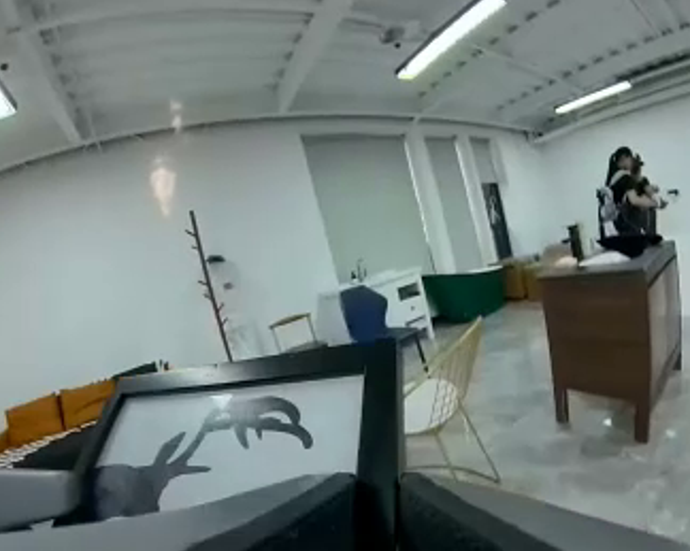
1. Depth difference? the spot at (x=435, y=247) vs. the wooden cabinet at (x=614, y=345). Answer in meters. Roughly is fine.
approximately 3.2 meters
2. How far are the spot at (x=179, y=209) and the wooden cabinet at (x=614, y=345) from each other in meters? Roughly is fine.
approximately 3.4 meters
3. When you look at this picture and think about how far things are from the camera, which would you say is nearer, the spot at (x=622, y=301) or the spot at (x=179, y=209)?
the spot at (x=622, y=301)
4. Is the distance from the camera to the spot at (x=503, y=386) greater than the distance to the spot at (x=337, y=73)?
no
